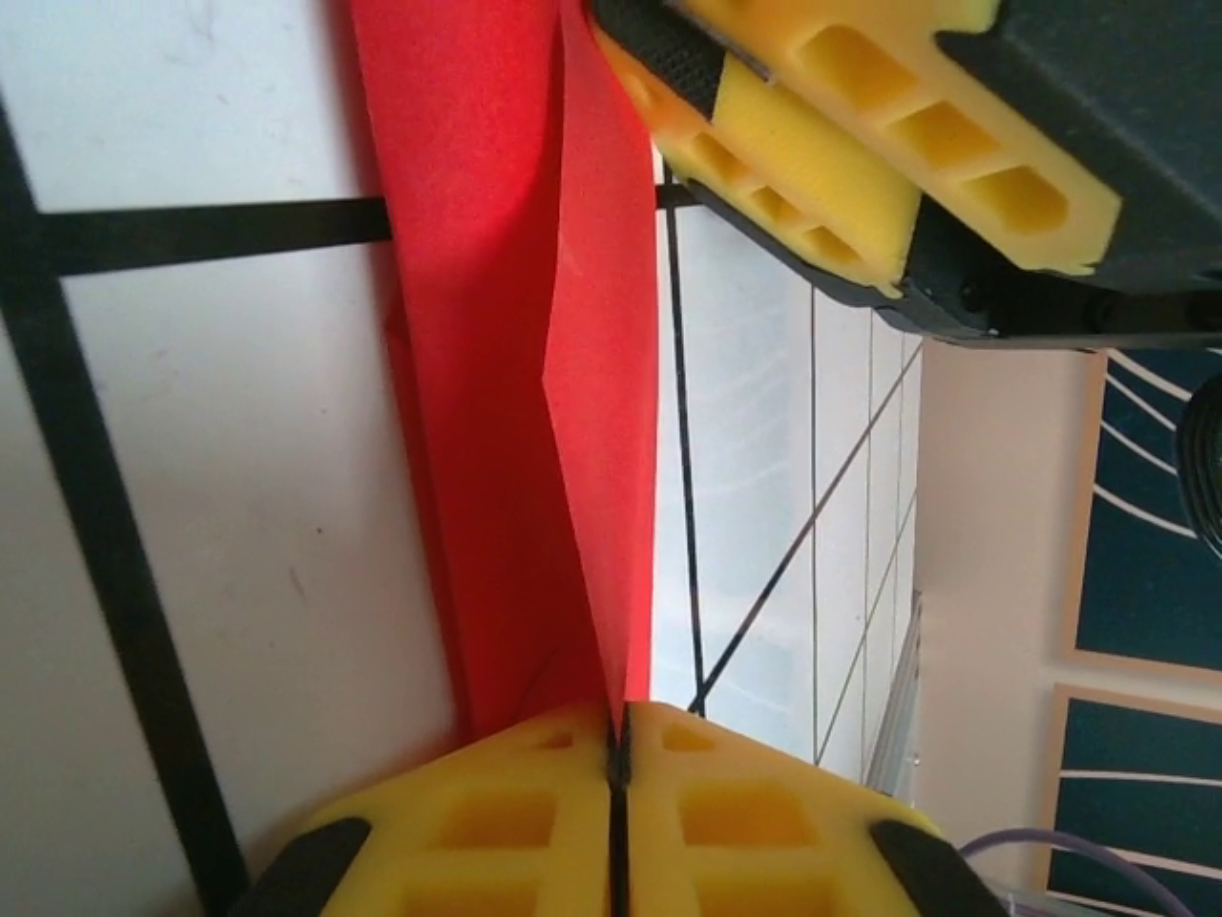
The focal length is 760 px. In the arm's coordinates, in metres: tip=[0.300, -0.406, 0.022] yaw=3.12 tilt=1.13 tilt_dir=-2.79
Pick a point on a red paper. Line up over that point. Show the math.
Red paper: pixel (506, 383)
Spot straight below the gripper: (525, 715)
Error right in the picture ≈ -0.009 m
Error up in the picture ≈ 0.044 m
Picture right, in the arm's axes = (cos(yaw), sin(yaw)) = (cos(3.12), sin(3.12)) = (-1.000, 0.022)
Picture up, in the arm's axes = (-sin(yaw), cos(yaw)) = (-0.022, -1.000)
Move = error right × picture right + error up × picture up = -0.009 × (-1.000, 0.022) + 0.044 × (-0.022, -1.000) = (0.008, -0.044) m
Goal = tip + move = (0.300, -0.406) + (0.008, -0.044) = (0.308, -0.450) m
Distance to move = √(0.008² + (-0.044)²) = 0.045 m
Already lined up (within 0.02 m)? 0.045 ≥ 0.02, so no
